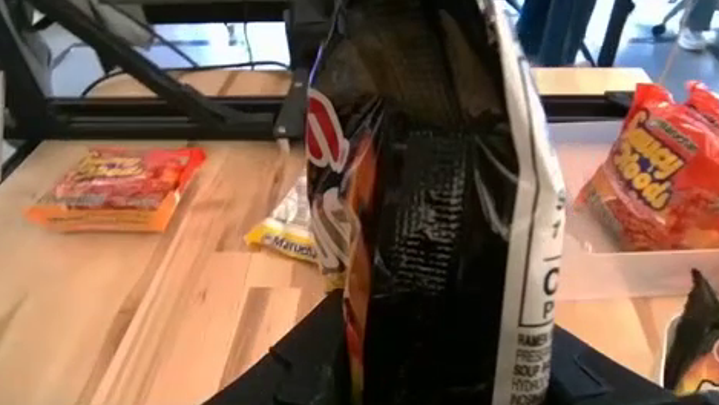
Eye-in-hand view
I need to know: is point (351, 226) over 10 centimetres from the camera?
no
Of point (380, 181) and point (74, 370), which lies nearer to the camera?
point (380, 181)
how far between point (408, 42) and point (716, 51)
328.8 centimetres
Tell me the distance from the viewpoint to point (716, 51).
263.8 centimetres
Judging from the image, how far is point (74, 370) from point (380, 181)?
38.3 centimetres
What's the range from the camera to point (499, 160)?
6.6 centimetres
